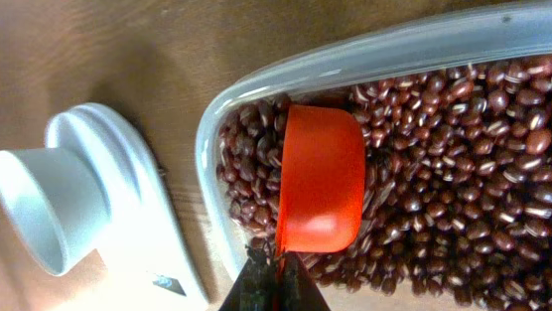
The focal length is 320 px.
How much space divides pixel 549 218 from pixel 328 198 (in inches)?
2.89

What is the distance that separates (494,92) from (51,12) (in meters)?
0.396

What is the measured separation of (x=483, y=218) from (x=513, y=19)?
0.078 metres

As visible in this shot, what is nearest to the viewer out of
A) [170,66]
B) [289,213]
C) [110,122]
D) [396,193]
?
[289,213]

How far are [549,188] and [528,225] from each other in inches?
0.58

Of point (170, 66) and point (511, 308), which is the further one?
point (170, 66)

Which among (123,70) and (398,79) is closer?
(398,79)

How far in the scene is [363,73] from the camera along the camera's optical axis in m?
0.096

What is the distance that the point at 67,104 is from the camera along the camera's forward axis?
0.371m

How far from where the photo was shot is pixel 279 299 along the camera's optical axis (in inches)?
2.91

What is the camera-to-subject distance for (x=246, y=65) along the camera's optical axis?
0.682ft

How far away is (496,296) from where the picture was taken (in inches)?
4.63

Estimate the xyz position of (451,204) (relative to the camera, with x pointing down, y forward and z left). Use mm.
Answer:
(19, 126, -69)

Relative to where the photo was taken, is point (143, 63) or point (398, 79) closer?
point (398, 79)

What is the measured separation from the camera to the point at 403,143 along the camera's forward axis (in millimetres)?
122

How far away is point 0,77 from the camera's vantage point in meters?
0.466

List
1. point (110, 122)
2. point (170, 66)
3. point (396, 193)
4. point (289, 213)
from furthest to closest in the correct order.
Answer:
point (110, 122)
point (170, 66)
point (396, 193)
point (289, 213)

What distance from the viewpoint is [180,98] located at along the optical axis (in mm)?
255

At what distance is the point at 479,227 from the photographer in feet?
0.389

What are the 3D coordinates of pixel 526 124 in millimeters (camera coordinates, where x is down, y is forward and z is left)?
(-10, 101, -80)

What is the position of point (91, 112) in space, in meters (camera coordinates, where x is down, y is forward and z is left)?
(-0.038, 0.288, 0.165)

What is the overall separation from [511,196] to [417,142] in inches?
1.42

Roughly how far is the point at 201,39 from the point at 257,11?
0.173ft
